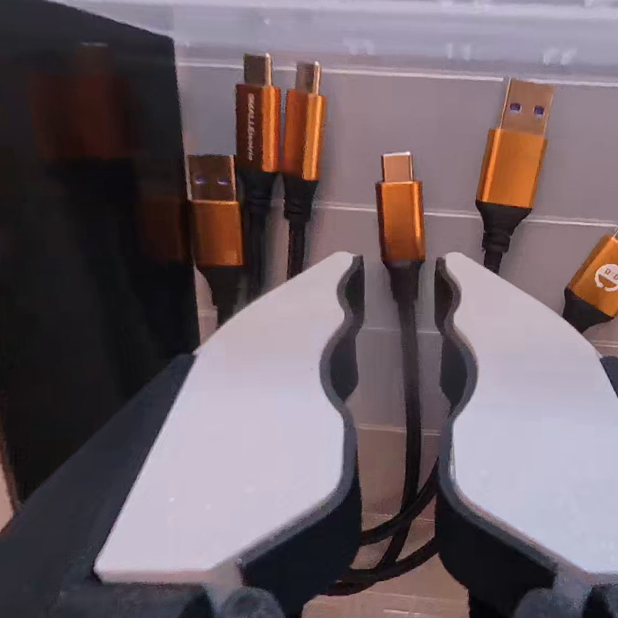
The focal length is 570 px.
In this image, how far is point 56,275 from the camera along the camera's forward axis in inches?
4.45

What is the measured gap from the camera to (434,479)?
17.3cm

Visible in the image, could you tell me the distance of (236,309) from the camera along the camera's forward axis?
170 millimetres

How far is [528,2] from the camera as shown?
0.084m

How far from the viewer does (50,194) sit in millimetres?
109

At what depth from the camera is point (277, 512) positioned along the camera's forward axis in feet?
0.233

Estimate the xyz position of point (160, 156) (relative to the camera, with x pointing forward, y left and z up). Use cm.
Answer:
(14.4, 3.4, 3.7)

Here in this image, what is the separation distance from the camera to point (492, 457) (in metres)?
0.074

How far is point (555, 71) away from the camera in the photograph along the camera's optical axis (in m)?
0.129

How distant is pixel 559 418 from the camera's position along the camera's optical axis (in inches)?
3.09
